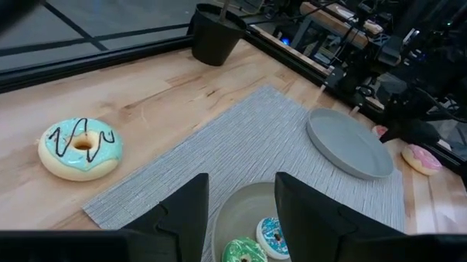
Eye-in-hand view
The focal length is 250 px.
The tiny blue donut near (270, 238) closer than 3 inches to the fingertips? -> No
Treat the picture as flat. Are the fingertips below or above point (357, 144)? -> Below
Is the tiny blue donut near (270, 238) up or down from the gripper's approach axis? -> Down
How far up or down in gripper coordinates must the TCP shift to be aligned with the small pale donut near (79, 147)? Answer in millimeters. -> Down 48 millimeters
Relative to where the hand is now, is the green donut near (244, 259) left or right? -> Right
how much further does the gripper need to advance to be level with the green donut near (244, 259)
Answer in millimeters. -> About 103 millimeters
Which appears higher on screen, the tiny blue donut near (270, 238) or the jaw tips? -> The jaw tips
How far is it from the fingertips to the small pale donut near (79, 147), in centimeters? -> About 24.6 centimeters
